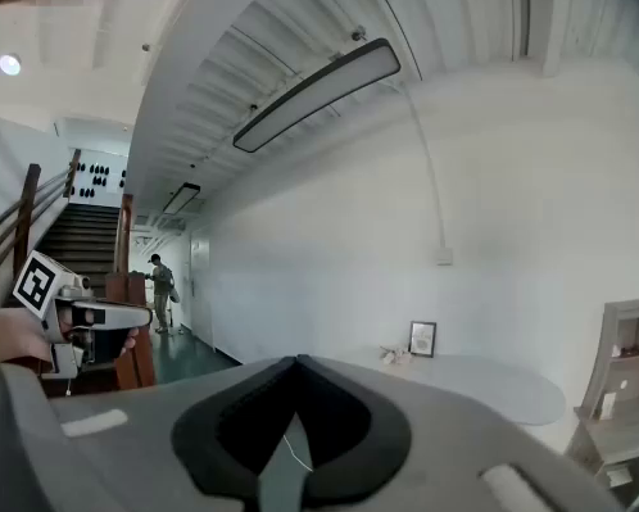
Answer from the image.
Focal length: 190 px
Looking from the camera, how much further away is point (299,316) than point (184,415)? -> 1.67 m
